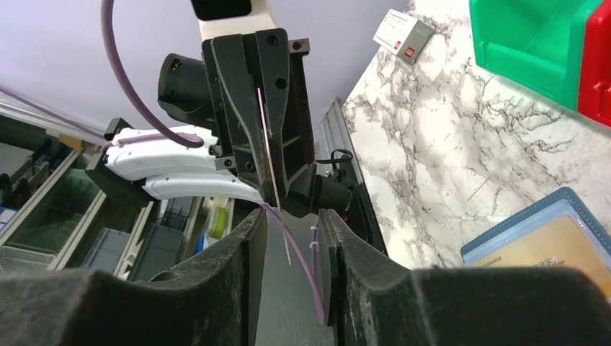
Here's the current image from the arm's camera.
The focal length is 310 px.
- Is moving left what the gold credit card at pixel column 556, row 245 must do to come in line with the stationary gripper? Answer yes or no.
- yes
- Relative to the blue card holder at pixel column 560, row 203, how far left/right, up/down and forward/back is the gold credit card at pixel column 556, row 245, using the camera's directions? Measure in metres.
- 0.010 metres left; 0.028 metres down; 0.008 metres back
